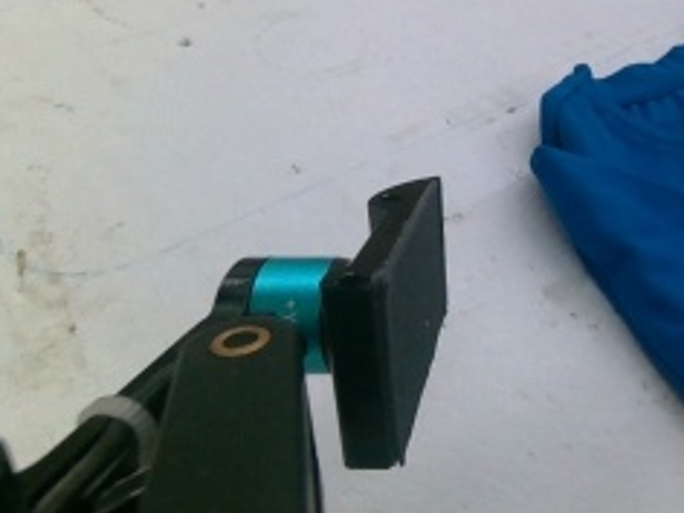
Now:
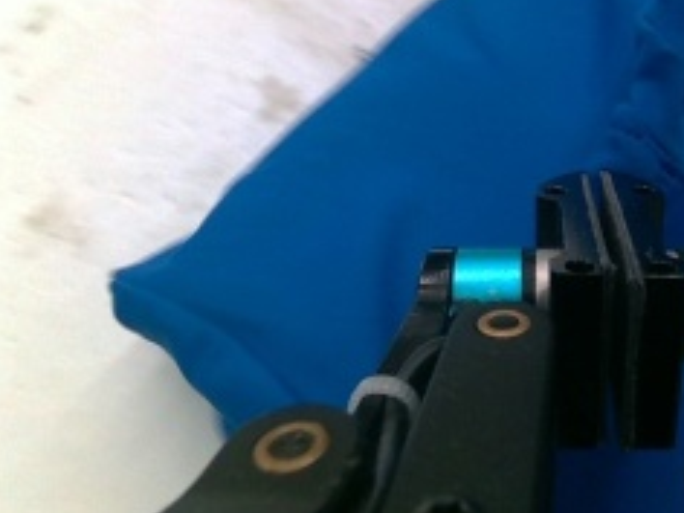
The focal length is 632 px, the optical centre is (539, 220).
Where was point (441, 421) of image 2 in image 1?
on the gripper
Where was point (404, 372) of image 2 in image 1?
on the gripper
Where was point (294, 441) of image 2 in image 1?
on the gripper
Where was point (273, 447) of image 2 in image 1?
on the gripper
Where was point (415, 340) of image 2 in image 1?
on the gripper
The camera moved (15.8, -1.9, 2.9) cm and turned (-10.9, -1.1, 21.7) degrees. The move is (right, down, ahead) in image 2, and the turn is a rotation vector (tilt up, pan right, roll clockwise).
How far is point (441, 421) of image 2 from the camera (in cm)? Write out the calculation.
Same point in image 1: it moves with the camera, so can't triangulate
Depth by eye ≈ 6.0 cm
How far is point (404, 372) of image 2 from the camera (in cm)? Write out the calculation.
Same point in image 1: it moves with the camera, so can't triangulate
Depth by eye ≈ 7.7 cm
